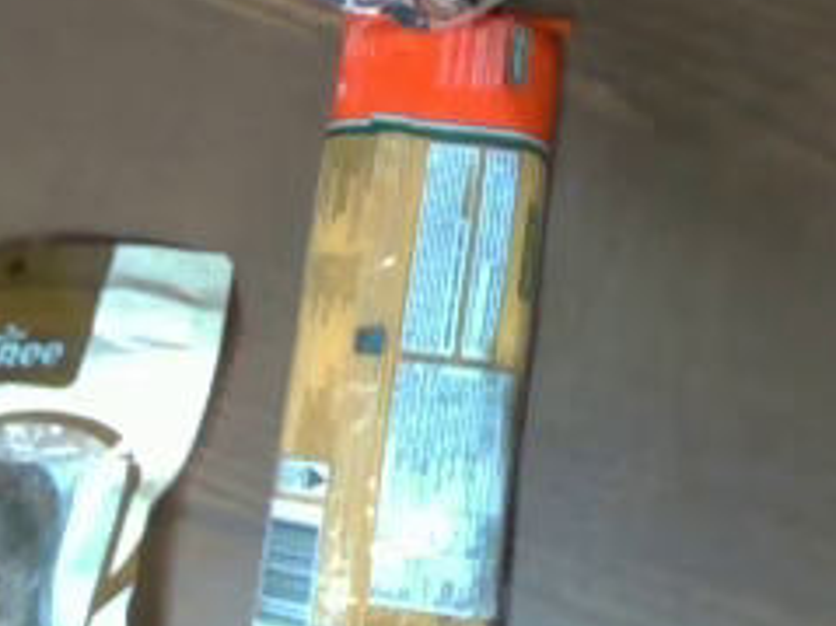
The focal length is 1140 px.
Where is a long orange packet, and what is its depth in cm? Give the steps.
Position in the image: (390, 512)
Edges: (289, 400), (517, 434)
Span in the image = √((517 - 289)² + (434 - 400)²) = 231 px
True span ≈ 8.1 cm
Distance from the camera = focal length · true span / span in the image = 1140 · 8.1 / 231 = 40.0 cm
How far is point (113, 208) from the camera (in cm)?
44.5
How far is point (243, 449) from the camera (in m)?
0.42
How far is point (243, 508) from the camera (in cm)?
41.6
